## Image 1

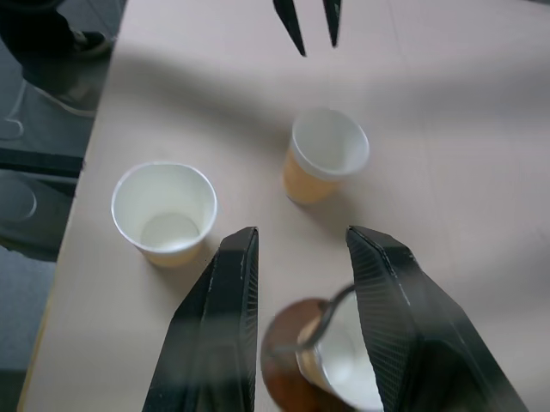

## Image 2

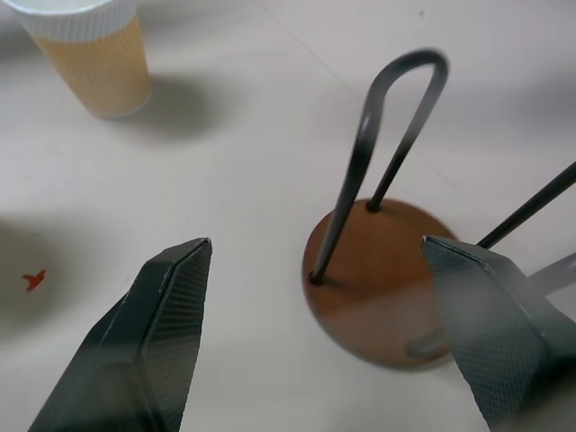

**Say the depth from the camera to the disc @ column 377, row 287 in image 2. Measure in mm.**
I'd say 206 millimeters.

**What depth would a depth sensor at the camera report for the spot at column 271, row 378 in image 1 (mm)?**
283 millimeters or so.

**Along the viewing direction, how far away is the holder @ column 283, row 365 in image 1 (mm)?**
The holder @ column 283, row 365 in image 1 sits about 289 millimeters away.

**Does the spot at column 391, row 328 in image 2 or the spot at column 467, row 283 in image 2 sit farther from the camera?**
That would be the spot at column 391, row 328 in image 2.

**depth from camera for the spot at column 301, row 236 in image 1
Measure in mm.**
Estimated at 349 millimeters.

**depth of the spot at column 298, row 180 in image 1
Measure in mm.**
Roughly 322 millimeters from the viewpoint.

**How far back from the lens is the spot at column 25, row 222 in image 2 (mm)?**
223 millimeters, roughly.

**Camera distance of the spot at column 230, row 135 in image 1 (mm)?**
Around 380 millimeters.

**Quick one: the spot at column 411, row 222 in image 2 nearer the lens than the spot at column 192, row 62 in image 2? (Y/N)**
Y

